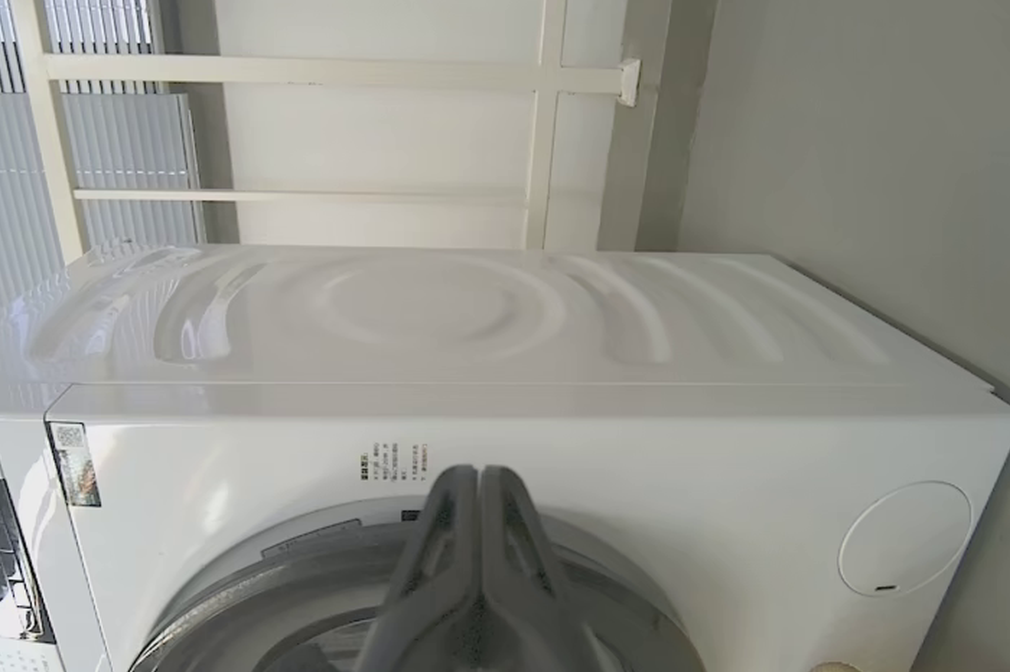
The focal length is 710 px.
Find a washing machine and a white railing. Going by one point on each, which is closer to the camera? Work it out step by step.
Washing machine: at (173, 449), depth ≈ 44.8 cm
White railing: at (546, 78), depth ≈ 108.7 cm
Compare the depths: 44.8 < 108.7
Answer: washing machine
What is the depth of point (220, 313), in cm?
59.3
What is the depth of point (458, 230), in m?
1.232
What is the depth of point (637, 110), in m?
1.098
